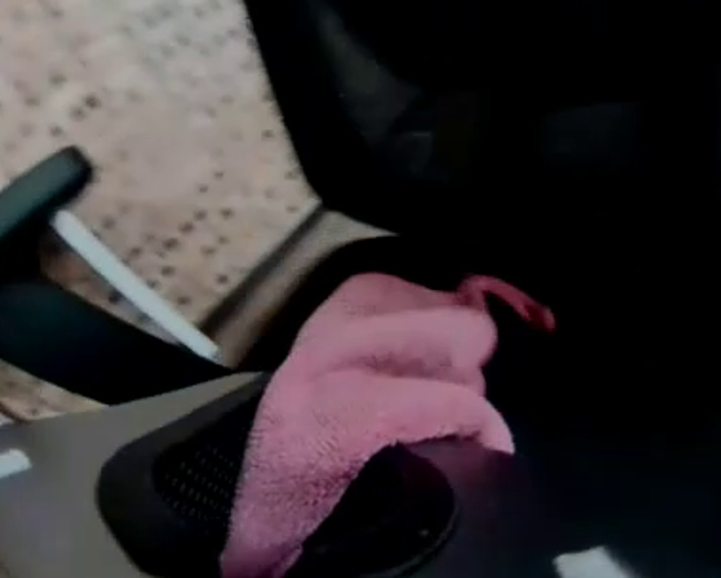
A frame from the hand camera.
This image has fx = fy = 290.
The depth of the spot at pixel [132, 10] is 0.410 metres.
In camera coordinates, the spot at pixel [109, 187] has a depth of 0.581 metres.
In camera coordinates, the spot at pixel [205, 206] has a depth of 0.821 metres.
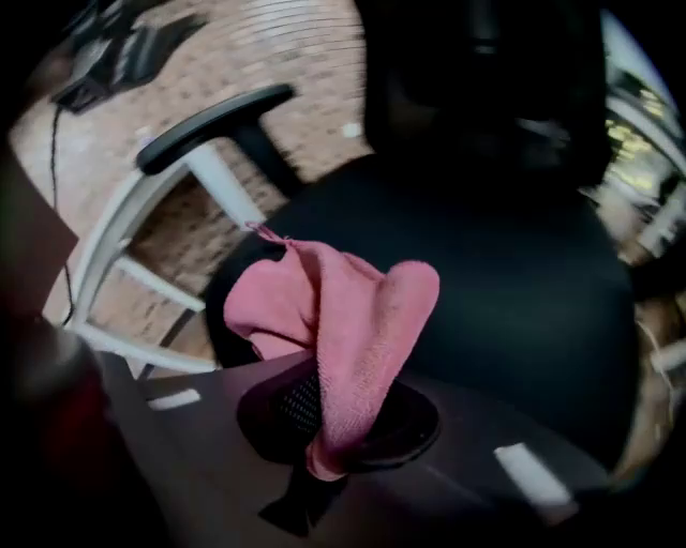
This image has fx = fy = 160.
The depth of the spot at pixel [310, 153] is 0.886 metres.
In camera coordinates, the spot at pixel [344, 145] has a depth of 0.973 metres.
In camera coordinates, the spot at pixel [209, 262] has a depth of 0.829 metres.
